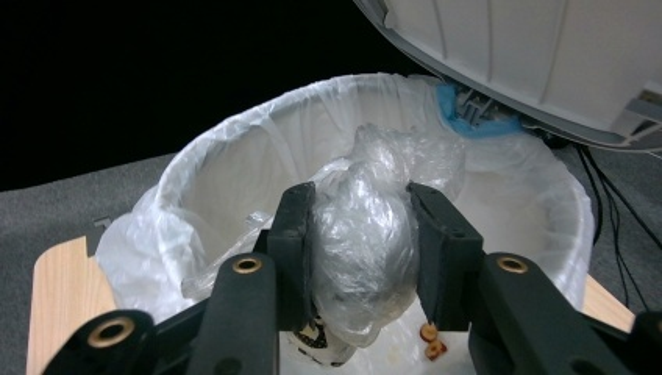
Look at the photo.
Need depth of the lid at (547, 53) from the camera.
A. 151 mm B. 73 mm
A
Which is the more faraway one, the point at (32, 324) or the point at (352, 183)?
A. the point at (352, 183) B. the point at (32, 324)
B
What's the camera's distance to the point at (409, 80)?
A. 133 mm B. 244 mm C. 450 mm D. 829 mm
B
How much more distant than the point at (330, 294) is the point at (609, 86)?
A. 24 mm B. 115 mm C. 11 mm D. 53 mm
D
